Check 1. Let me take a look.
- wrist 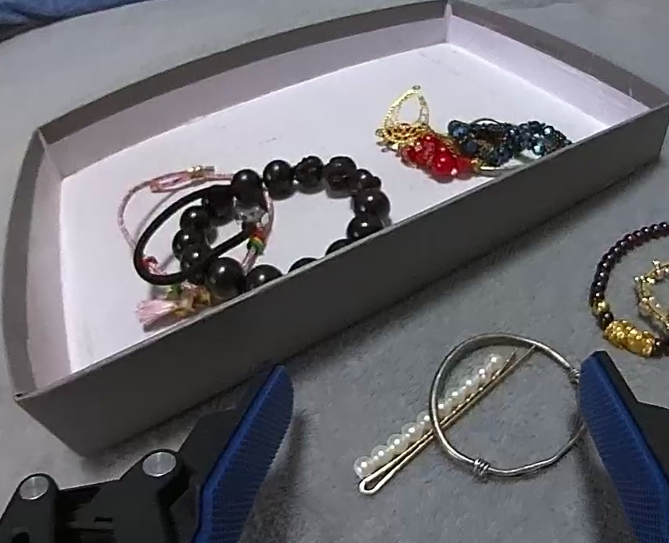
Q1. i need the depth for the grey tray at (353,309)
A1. 148 millimeters.

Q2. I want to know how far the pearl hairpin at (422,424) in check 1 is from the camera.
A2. Roughly 127 millimeters.

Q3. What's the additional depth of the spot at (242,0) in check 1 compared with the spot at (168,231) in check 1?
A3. The gap is 299 millimeters.

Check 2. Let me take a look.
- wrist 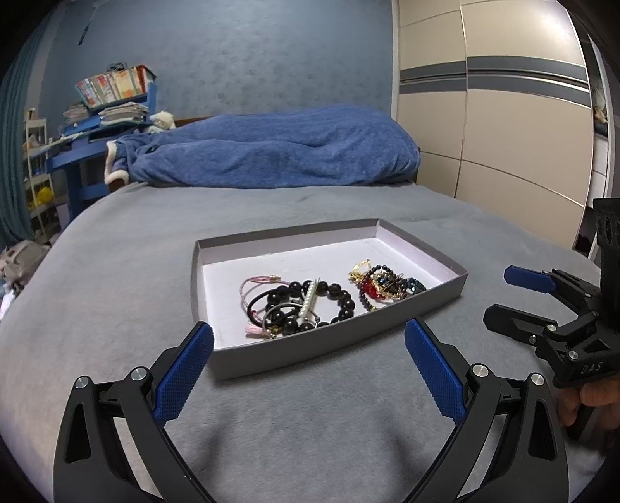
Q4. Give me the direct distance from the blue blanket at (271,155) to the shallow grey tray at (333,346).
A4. That's roughly 854 millimeters.

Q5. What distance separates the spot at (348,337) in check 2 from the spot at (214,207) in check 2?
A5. My estimate is 483 millimeters.

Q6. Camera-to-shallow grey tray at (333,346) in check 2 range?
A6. Its depth is about 180 millimeters.

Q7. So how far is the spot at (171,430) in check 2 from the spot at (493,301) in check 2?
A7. It's about 369 millimeters.

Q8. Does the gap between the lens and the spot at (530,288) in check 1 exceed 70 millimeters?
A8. yes

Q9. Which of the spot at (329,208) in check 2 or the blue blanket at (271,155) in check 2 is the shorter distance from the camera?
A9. That would be the spot at (329,208) in check 2.

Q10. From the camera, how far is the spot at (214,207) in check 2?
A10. Maybe 541 millimeters.

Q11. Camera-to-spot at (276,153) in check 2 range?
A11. 878 millimeters from the camera.

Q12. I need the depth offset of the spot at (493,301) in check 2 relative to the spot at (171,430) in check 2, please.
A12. About 142 millimeters.

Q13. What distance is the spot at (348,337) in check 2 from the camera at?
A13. Depth: 181 millimeters.

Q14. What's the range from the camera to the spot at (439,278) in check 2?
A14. It's about 289 millimeters away.

